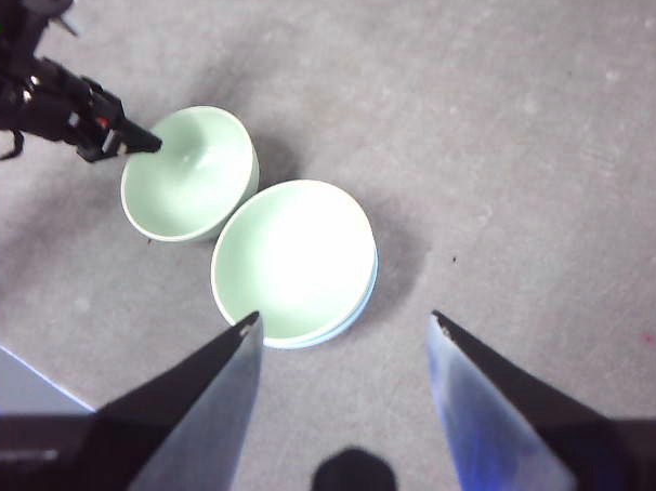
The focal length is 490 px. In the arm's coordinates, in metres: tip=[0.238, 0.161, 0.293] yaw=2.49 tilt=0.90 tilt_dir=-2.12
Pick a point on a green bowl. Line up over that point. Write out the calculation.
Green bowl: at (182, 190)
Going straight down, the gripper lands at: (388, 445)
Error right in the picture ≈ -0.200 m
Error up in the picture ≈ 0.237 m
Picture right, in the arm's axes = (cos(yaw), sin(yaw)) = (cos(2.49), sin(2.49)) = (-0.795, 0.606)
Picture up, in the arm's axes = (-sin(yaw), cos(yaw)) = (-0.606, -0.795)
Move = error right * picture right + error up * picture up = -0.200 * (-0.795, 0.606) + 0.237 * (-0.606, -0.795) = (0.015, -0.310) m
Target = tip + move = (0.238, 0.161) + (0.015, -0.310) = (0.253, -0.149) m
Distance to move = sqrt(0.015^2 + (-0.310)^2) = 0.310 m
Lined up before moving (within 0.02 m)? 0.310 >= 0.02, so no
